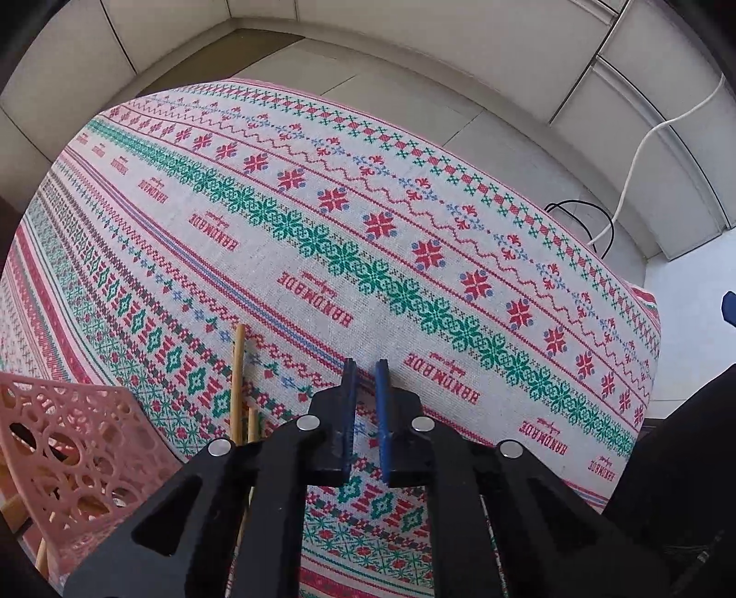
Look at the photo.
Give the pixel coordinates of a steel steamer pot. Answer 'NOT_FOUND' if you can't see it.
NOT_FOUND
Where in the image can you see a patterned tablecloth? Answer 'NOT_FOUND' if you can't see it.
(x=414, y=239)
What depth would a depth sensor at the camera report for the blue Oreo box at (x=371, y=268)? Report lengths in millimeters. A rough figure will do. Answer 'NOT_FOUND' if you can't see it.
NOT_FOUND
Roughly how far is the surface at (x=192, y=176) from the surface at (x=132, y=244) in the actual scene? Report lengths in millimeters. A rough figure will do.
Looks like 61 millimeters.
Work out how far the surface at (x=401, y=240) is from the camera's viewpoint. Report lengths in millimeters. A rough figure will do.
It's about 140 millimeters away.
